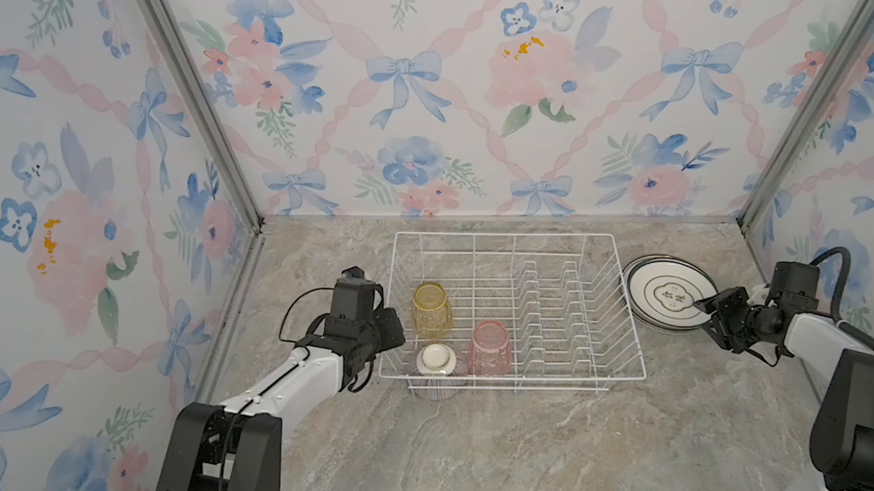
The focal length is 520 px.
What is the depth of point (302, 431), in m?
0.904
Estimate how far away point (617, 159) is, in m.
1.141
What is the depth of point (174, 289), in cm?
92.5
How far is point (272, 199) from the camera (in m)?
1.220
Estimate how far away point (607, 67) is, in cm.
98.0
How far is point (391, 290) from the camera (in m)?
0.961
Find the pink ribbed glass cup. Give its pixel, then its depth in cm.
(491, 350), 87.6 cm
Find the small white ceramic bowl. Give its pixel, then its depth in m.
(433, 358), 0.909 m
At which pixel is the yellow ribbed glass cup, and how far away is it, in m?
(432, 316), 0.946 m
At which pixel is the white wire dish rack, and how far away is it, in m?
(494, 312), 1.063 m
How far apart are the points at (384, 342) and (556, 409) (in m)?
0.338
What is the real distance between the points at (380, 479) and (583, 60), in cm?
83.3
